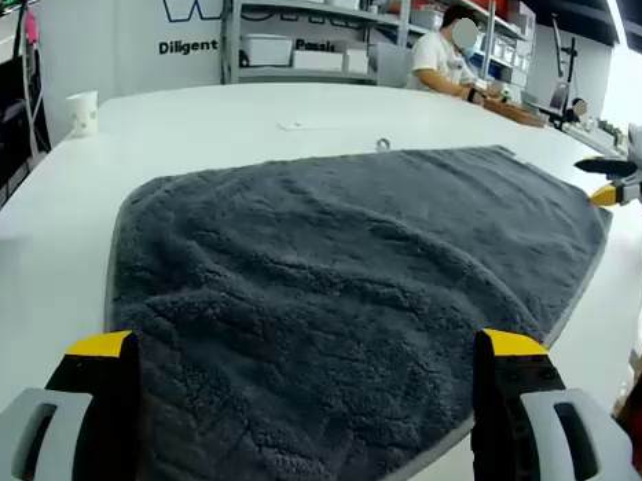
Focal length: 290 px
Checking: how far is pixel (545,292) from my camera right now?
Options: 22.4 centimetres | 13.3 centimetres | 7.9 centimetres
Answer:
13.3 centimetres
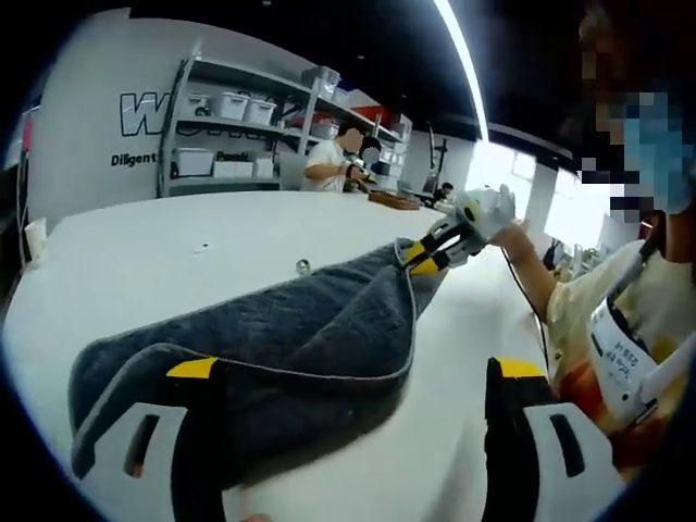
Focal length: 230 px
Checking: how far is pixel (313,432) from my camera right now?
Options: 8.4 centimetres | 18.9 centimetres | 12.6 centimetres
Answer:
12.6 centimetres
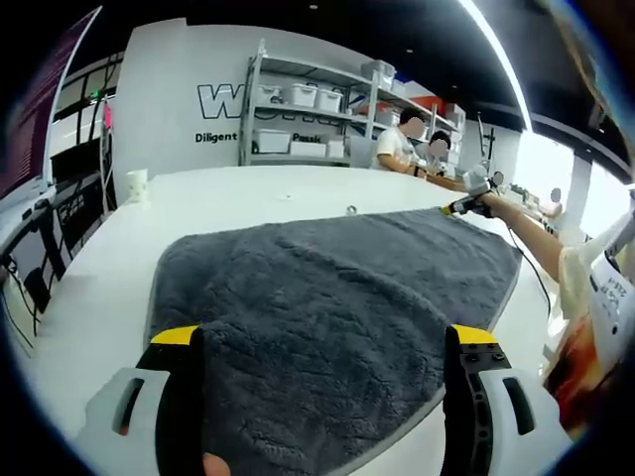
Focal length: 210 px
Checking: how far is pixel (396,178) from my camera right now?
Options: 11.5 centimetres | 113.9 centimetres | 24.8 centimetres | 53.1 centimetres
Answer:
113.9 centimetres
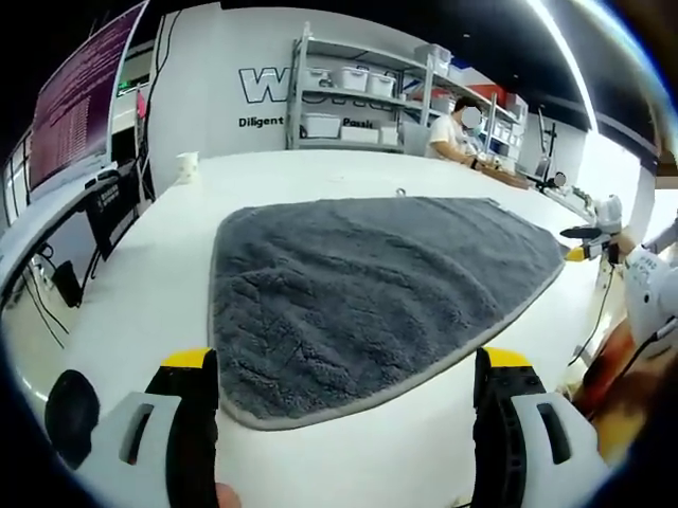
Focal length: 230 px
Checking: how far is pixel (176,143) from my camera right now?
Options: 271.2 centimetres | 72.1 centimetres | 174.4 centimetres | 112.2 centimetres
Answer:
174.4 centimetres
